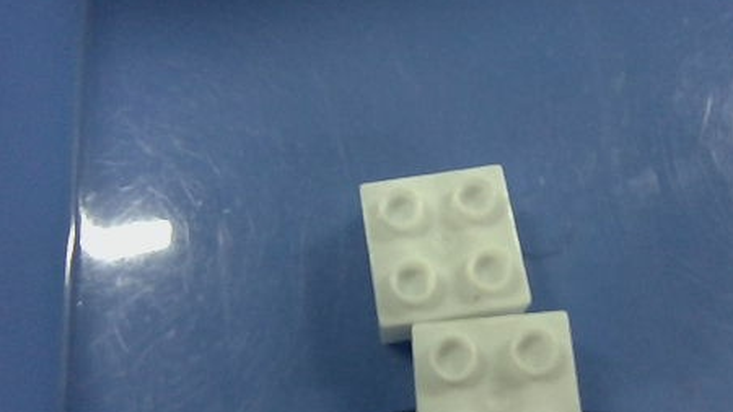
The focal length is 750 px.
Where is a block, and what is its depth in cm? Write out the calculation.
Location: (497, 388)
Edges: (418, 408), (577, 394)
Apparent span = sqrt((577 - 418)^2 + (408 - 394)^2) = 160 px
Actual span ≈ 3.1 cm
Distance from the camera = focal length * actual span / apparent span = 750 * 3.1 / 160 = 14.5 cm
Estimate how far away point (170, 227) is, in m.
0.176
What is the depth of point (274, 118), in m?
0.188
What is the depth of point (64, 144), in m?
0.179
